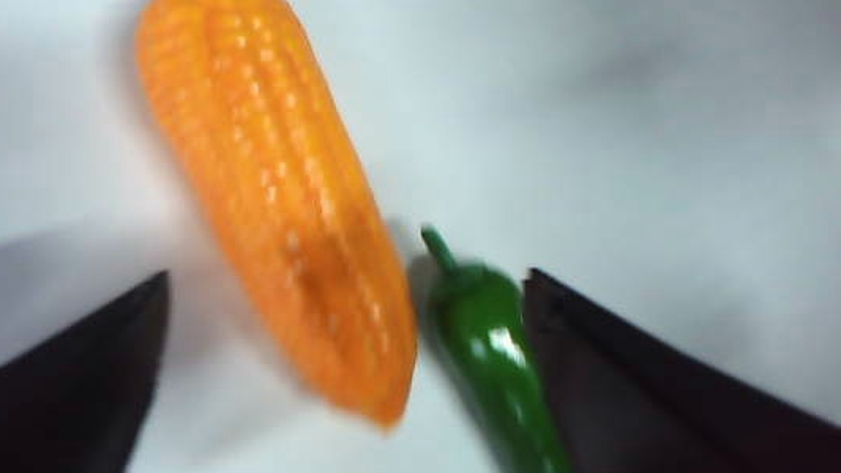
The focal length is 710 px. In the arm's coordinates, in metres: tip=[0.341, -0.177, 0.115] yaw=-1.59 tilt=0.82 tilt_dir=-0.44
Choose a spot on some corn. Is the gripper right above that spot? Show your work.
Corn: at (272, 245)
Where the gripper would land: (222, 346)
Error right in the picture ≈ 0.003 m
Error up in the picture ≈ 0.022 m
Picture right, in the arm's axes = (cos(yaw), sin(yaw)) = (cos(-1.59), sin(-1.59)) = (-0.019, -1.000)
Picture up, in the arm's axes = (-sin(yaw), cos(yaw)) = (1.000, -0.019)
Move = error right × picture right + error up × picture up = 0.003 × (-0.019, -1.000) + 0.022 × (1.000, -0.019) = (0.022, -0.003) m
New position = tip + move = (0.341, -0.177) + (0.022, -0.003) = (0.363, -0.180) m
Length of the move = √(0.022² + (-0.003)²) = 0.022 m
Lined up (within 0.02 m)? 0.022 ≥ 0.02, so no
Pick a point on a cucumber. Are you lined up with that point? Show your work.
Cucumber: at (500, 379)
Where the gripper would land: (222, 346)
Error right in the picture ≈ 0.074 m
Error up in the picture ≈ -0.011 m
Picture right, in the arm's axes = (cos(yaw), sin(yaw)) = (cos(-1.59), sin(-1.59)) = (-0.019, -1.000)
Picture up, in the arm's axes = (-sin(yaw), cos(yaw)) = (1.000, -0.019)
Move = error right × picture right + error up × picture up = 0.074 × (-0.019, -1.000) + (-0.011) × (1.000, -0.019) = (-0.012, -0.074) m
New position = tip + move = (0.341, -0.177) + (-0.012, -0.074) = (0.329, -0.251) m
Length of the move = √((-0.012)² + (-0.074)²) = 0.075 m
Lined up (within 0.02 m)? 0.075 ≥ 0.02, so no
